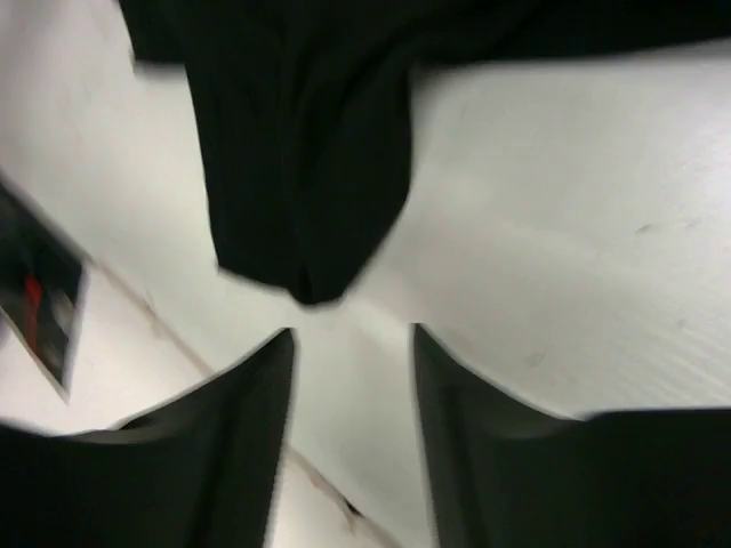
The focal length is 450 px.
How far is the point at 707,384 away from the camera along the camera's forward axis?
0.483 ft

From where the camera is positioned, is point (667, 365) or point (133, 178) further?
point (133, 178)

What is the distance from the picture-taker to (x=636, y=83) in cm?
15.3

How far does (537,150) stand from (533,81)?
0.026 metres

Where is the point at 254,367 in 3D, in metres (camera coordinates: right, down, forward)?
(-0.027, 0.021, 0.108)

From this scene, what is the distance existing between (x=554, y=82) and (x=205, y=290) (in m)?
0.222

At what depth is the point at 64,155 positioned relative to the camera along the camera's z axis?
0.371 metres

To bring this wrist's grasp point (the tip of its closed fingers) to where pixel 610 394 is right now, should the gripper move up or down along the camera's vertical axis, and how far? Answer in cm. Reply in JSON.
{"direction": "down", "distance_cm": 2.3}

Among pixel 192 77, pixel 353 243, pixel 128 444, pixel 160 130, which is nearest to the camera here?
pixel 128 444

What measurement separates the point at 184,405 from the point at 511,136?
0.153m

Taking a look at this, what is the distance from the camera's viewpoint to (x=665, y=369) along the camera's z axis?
15.3 cm

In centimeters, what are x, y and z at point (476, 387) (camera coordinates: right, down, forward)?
(2.3, 2.3, 9.3)

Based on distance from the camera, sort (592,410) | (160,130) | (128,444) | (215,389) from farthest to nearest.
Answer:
(160,130), (592,410), (215,389), (128,444)

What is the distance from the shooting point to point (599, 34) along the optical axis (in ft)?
0.512

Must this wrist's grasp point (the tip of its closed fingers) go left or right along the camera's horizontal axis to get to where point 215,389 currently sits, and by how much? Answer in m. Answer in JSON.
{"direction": "left", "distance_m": 0.027}

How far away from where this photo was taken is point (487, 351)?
18.7 cm

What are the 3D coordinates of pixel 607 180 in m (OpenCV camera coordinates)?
(0.086, -0.035, 0.160)

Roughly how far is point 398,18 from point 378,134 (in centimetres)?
4.8

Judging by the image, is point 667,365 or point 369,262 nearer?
point 667,365

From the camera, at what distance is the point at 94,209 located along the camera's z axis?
349 millimetres

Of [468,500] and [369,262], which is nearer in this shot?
[468,500]

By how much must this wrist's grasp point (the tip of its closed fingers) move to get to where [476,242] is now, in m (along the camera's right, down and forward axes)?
(0.050, -0.034, 0.038)

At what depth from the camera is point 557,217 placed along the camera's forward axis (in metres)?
0.169

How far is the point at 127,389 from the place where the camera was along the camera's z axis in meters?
0.327

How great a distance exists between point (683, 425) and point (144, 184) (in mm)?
340

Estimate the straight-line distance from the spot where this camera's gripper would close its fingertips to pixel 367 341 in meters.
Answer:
0.070
